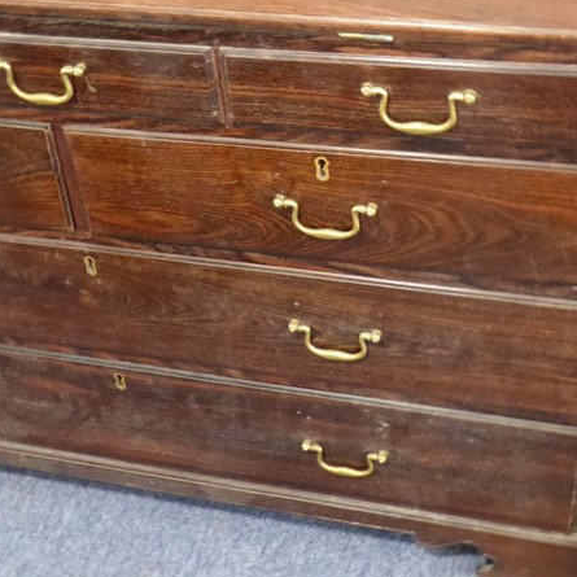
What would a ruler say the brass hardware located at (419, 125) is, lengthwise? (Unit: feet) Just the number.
0.3
